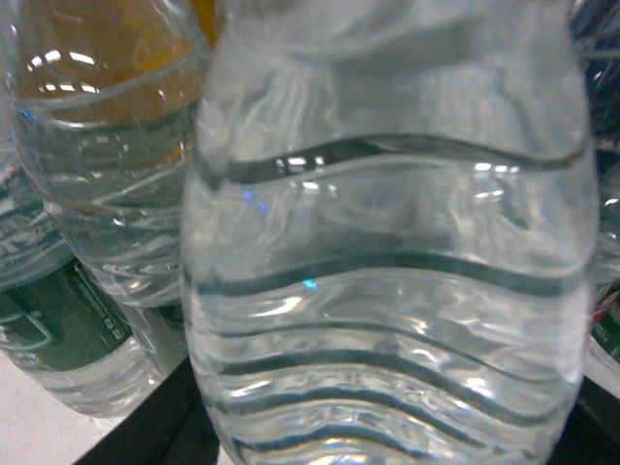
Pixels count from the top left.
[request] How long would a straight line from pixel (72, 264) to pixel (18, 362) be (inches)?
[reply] 2.5 in.
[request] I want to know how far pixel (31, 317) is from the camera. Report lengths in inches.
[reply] 5.3 in.
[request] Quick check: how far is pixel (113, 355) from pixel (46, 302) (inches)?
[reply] 1.7 in.
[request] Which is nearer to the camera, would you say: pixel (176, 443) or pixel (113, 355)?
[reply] Pixel (176, 443).
